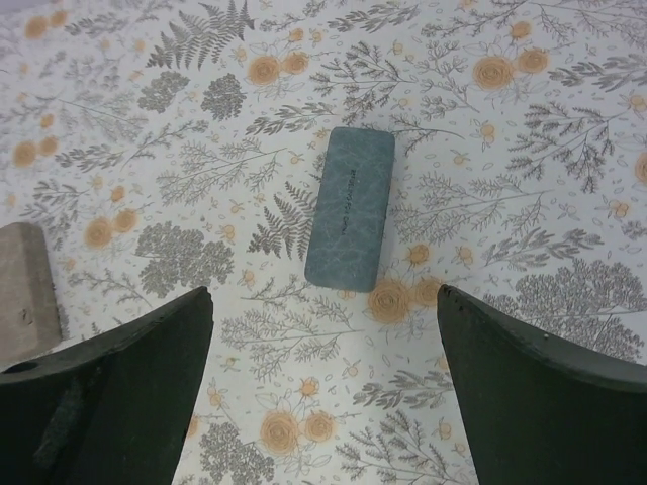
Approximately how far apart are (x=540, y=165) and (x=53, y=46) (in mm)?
668

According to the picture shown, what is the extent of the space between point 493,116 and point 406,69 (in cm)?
10.9

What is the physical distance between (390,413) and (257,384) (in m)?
0.139

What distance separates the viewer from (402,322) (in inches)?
15.37

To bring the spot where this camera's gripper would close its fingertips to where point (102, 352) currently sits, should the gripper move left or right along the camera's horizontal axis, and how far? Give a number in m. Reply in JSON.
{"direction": "left", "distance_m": 0.047}

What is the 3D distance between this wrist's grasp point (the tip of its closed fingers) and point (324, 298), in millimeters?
266

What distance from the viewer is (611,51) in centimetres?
39.3

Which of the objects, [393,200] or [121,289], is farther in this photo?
[121,289]

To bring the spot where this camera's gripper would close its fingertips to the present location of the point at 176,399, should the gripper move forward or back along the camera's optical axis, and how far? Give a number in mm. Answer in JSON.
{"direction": "back", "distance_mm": 36}

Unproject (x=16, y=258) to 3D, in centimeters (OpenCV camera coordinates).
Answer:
(-37.3, 1.4, 46.9)

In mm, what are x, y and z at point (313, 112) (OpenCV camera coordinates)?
(-16, -154, 454)

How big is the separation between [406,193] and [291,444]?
28.0 cm

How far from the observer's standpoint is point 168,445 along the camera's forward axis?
0.353 ft

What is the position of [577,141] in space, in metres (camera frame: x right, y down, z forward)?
(0.245, -0.103, 0.384)

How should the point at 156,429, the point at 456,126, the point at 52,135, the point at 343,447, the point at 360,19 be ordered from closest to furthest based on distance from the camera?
the point at 156,429 < the point at 343,447 < the point at 456,126 < the point at 360,19 < the point at 52,135

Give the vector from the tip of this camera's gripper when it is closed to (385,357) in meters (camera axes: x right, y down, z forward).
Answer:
(0.059, 0.089, 0.239)

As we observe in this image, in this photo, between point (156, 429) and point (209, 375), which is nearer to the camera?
point (156, 429)

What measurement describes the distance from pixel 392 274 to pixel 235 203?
196 mm

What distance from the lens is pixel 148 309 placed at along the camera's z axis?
1.495 ft

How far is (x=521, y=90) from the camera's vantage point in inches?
15.98

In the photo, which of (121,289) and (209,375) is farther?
(121,289)

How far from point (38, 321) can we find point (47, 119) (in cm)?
28.6

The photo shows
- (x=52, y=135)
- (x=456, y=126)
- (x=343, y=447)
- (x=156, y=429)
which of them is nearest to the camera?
(x=156, y=429)

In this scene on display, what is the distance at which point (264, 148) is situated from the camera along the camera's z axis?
0.460 m

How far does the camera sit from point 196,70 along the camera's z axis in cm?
50.3

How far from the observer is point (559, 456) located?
0.072m

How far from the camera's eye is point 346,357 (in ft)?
1.301
